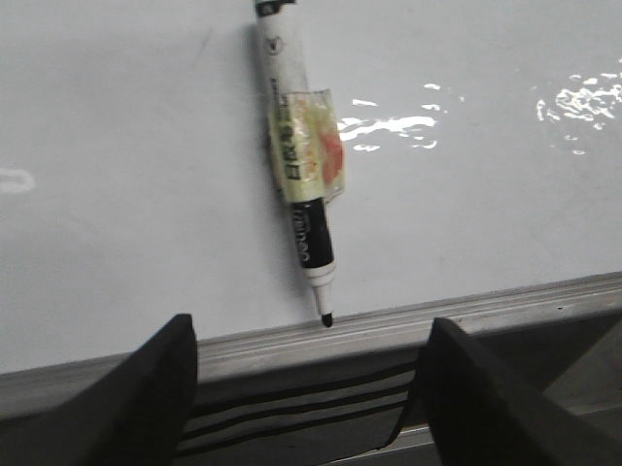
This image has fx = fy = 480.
Question: Give the 3D distance separating the spot at column 64, row 320 and the spot at column 509, row 74. In m, please.
Answer: 0.220 metres

Question: Estimate depth: the spot at column 509, row 74. In m, please.
Answer: 0.212 metres

Question: For this image, determine the depth of the spot at column 64, row 320. In m, please.
Answer: 0.206 metres

Question: depth from camera for the spot at column 264, row 385
In m, please.
Answer: 0.340 metres

Question: Which of the spot at column 61, row 49 and the spot at column 513, row 272 is the camera farther from?
Answer: the spot at column 513, row 272

Question: Let me know the depth of the spot at column 517, row 128. In m, please.
Answer: 0.218 metres

